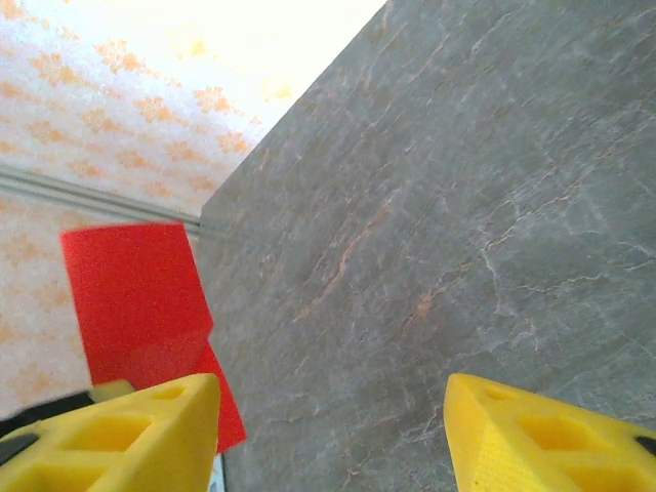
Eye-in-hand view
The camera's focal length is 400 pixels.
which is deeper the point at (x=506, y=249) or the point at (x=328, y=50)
The point at (x=328, y=50)
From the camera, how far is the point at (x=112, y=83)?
Approx. 53 cm
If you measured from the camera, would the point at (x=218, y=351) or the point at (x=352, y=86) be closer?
The point at (x=352, y=86)
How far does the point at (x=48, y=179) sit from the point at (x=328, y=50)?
Approx. 57 cm
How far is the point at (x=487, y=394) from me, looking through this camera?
Approx. 8 cm
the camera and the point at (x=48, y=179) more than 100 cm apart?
No
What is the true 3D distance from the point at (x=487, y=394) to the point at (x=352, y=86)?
Approx. 43 cm
